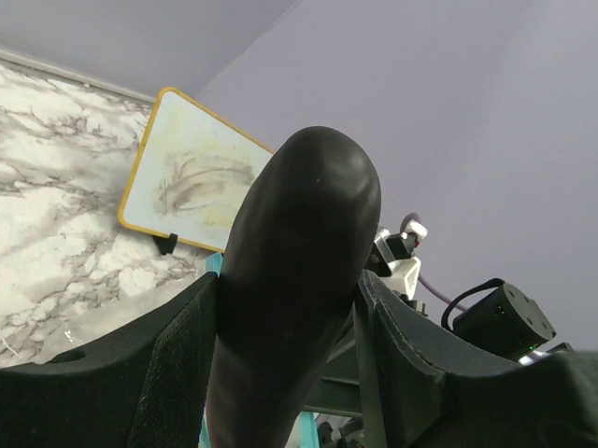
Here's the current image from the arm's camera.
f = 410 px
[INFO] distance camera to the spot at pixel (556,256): 73.4 centimetres
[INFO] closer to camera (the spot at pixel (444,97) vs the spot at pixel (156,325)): the spot at pixel (156,325)
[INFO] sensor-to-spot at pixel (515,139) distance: 75.2 centimetres
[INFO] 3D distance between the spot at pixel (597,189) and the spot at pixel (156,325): 83.8 centimetres
